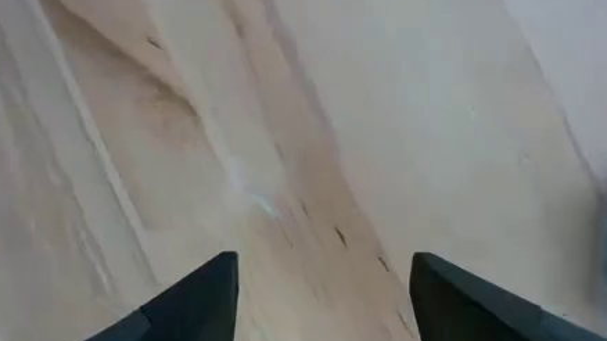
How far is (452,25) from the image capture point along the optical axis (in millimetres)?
192

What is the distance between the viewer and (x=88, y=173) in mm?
207

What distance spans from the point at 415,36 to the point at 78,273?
18.5cm

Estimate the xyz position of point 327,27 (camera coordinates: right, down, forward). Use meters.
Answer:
(0.010, -0.061, 0.197)

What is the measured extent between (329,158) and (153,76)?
0.088 meters

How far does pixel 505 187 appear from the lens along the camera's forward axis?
18.6 centimetres

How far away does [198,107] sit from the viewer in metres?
0.202

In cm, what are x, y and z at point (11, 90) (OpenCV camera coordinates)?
(-13.9, -3.8, 21.3)

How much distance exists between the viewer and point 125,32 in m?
0.208

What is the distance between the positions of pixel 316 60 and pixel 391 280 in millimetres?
100

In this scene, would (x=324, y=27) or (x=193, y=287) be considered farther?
(x=324, y=27)

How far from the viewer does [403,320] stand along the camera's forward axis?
0.189 metres

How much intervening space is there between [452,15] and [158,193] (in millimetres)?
148

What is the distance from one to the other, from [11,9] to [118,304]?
0.149 meters

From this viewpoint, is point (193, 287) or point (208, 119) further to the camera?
point (208, 119)

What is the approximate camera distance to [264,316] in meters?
0.195

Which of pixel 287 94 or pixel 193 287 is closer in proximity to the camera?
pixel 193 287

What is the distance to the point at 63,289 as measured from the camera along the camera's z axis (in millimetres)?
207

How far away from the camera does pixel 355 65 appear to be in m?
0.195

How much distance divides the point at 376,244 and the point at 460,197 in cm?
4.0

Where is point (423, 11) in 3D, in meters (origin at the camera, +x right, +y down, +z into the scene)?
(0.050, -0.066, 0.193)
